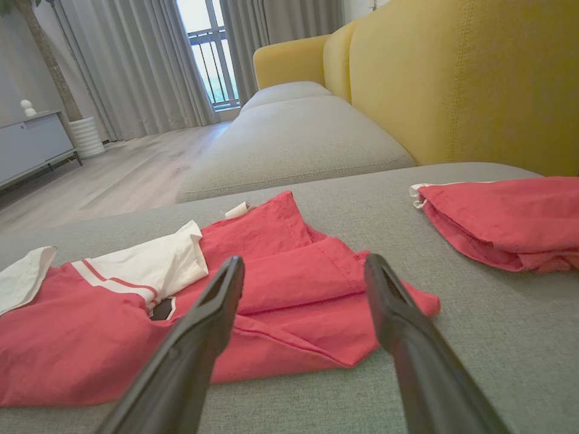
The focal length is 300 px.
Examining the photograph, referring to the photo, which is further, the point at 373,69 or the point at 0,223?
the point at 0,223

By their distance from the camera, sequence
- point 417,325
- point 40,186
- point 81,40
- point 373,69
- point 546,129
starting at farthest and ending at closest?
point 81,40 → point 40,186 → point 373,69 → point 546,129 → point 417,325

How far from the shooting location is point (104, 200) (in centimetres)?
179.5

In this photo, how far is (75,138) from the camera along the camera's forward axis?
9.627ft

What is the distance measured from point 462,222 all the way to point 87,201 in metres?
2.117

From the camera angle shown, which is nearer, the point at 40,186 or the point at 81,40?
the point at 40,186

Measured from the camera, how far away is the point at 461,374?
0.058 m

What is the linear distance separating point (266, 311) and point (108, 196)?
199.1cm

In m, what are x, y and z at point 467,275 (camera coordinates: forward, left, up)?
(0.227, -0.142, -0.047)

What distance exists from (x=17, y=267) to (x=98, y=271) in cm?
7.3

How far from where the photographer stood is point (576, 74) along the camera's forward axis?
1.617ft

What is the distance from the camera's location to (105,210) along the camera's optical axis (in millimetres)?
1654

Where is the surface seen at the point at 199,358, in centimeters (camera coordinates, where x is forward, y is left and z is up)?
(7.0, 2.2, -3.4)

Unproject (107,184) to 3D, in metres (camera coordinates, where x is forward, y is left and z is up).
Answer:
(2.128, 1.273, 0.228)

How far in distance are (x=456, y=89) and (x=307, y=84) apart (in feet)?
6.169

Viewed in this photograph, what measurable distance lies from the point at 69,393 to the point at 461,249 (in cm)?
30.4

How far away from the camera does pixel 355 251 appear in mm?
273

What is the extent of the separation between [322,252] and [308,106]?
3.507 feet

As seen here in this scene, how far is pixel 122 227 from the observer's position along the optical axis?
1.358ft

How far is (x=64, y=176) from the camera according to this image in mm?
2547

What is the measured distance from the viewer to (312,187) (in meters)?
0.450

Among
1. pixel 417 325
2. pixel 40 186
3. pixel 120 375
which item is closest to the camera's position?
pixel 417 325
